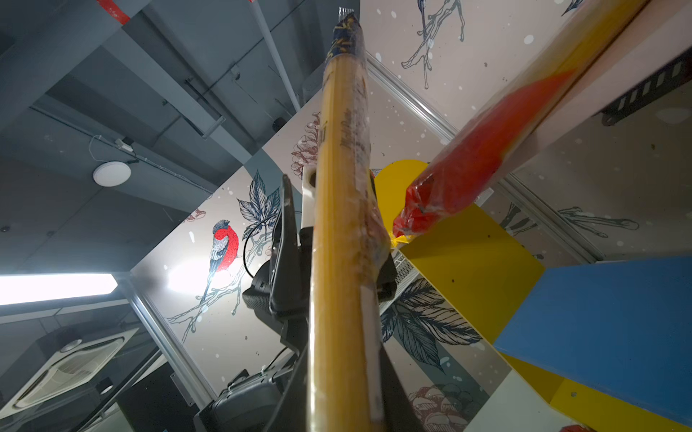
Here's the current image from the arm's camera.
[INFO] estimated 3D distance, the spot at pixel [381, 384] to the spot at pixel [415, 309]: 70.1 centimetres
[INFO] the spot at pixel [548, 126] ↔ the spot at pixel [616, 21] distance: 8.3 centimetres
[INFO] excess range of the spot at pixel [142, 180] relative to the spot at pixel [415, 309]: 151.7 centimetres
[INFO] estimated depth of the spot at pixel [616, 21]: 15.2 centimetres
